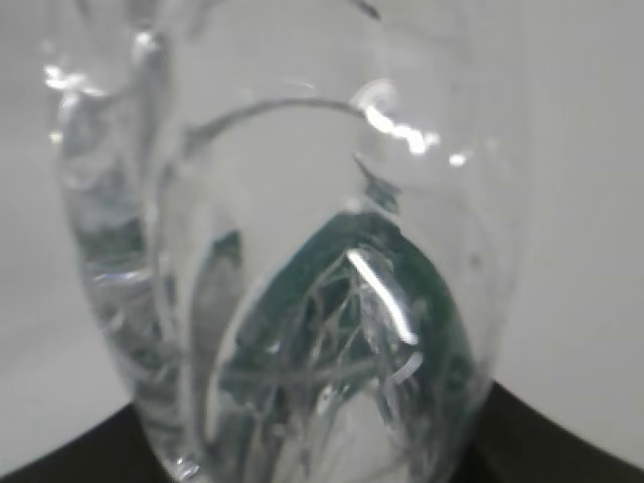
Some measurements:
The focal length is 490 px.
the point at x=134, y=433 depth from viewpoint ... 6.9 cm.
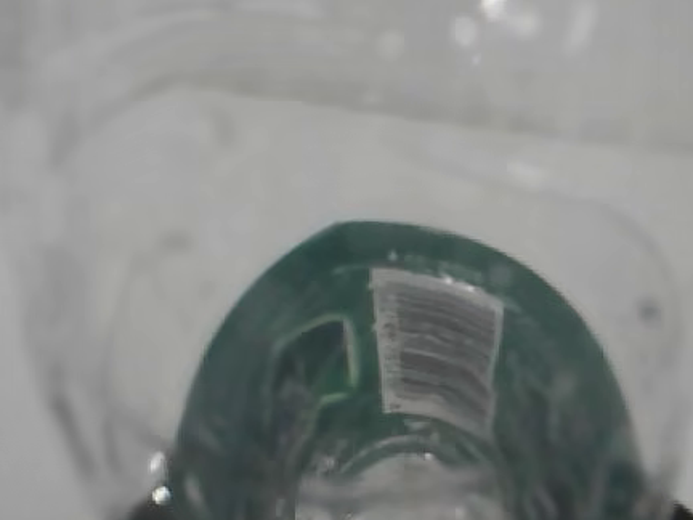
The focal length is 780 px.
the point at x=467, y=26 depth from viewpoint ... 39.5 cm.
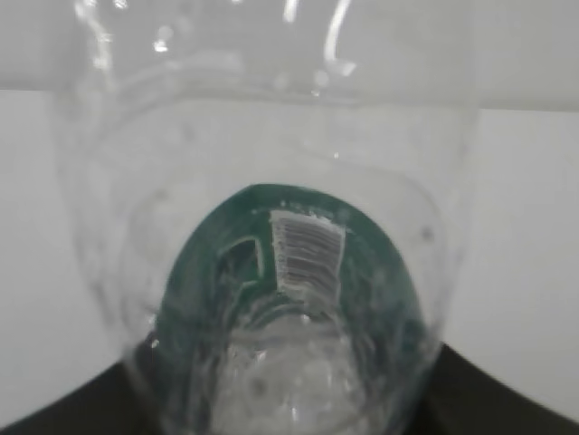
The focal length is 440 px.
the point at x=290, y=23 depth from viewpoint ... 37.4 cm.
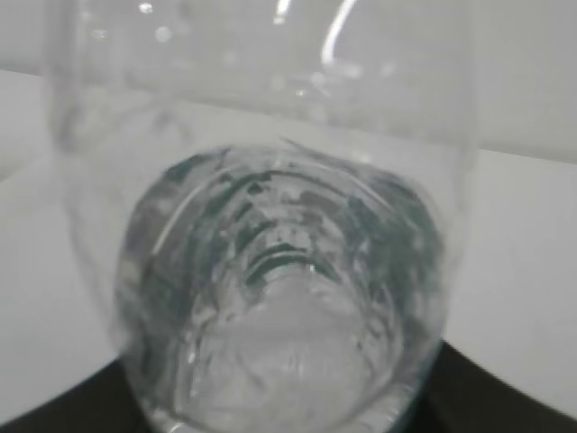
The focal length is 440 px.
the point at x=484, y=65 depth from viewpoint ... 41.8 cm.
